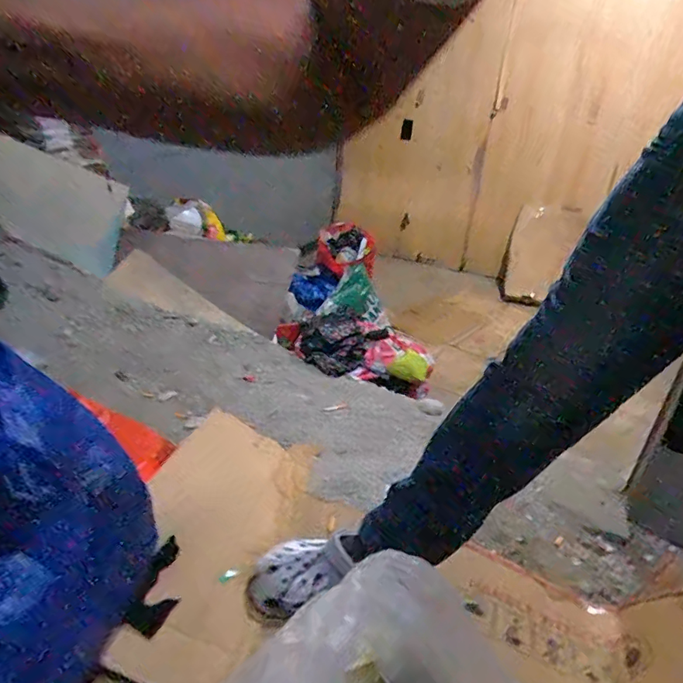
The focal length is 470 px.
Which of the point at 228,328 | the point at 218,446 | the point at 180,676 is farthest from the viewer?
the point at 228,328

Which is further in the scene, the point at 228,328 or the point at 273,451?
the point at 228,328

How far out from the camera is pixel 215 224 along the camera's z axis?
225.6cm

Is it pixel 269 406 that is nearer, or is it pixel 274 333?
pixel 269 406

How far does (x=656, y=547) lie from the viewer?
92.8cm

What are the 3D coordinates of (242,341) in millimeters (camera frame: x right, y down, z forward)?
(-305, 1, 1442)

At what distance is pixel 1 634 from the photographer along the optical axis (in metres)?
0.474

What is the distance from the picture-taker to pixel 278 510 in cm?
81.3

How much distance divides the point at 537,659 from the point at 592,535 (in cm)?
33.5

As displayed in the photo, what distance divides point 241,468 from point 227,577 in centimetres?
23.1

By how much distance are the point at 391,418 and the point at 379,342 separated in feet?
1.205

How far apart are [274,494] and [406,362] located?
68.7cm

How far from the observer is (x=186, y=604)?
615 mm

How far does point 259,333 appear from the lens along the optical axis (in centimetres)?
150.7

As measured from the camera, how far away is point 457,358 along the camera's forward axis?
2.586 meters

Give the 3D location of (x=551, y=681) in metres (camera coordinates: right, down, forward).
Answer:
(0.296, 0.479, 0.656)

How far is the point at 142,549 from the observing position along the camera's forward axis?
0.612 m

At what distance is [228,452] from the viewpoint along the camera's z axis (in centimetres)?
89.0

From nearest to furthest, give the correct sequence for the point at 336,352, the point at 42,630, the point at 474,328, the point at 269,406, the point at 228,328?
the point at 42,630 → the point at 269,406 → the point at 336,352 → the point at 228,328 → the point at 474,328

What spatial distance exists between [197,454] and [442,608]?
1.611 feet

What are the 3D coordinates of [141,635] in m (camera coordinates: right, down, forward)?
(-0.242, 0.357, 0.565)

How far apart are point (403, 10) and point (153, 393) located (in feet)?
3.439

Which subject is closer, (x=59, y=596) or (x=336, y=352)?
(x=59, y=596)
